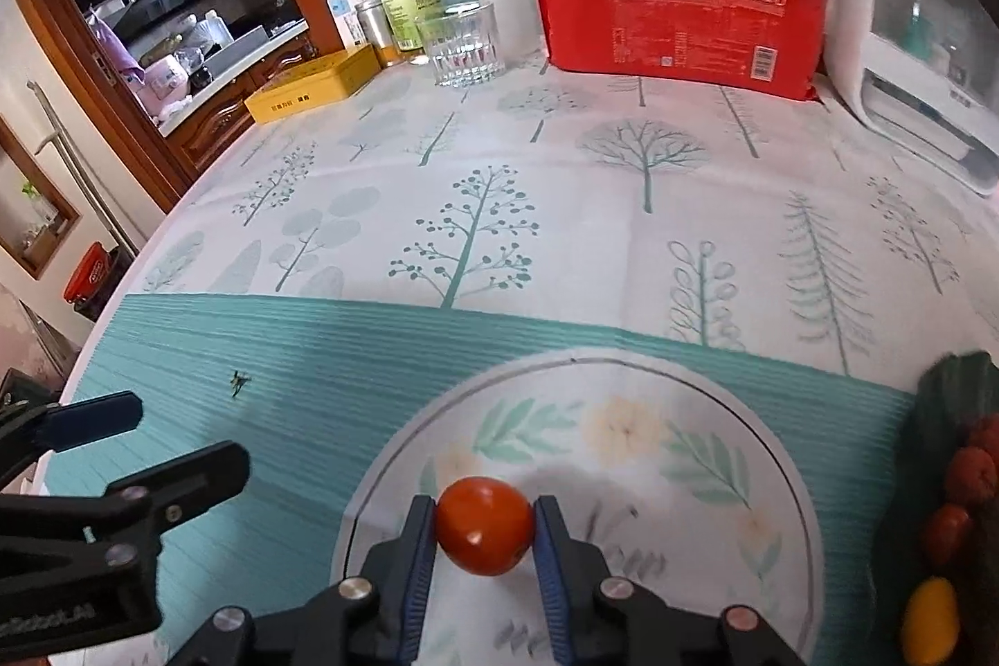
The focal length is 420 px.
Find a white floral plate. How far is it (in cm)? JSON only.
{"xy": [660, 469], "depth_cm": 15.4}
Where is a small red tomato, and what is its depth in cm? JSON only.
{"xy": [483, 519], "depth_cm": 10.6}
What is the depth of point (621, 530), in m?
0.148
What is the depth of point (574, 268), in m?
0.207
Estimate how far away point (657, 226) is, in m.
0.209
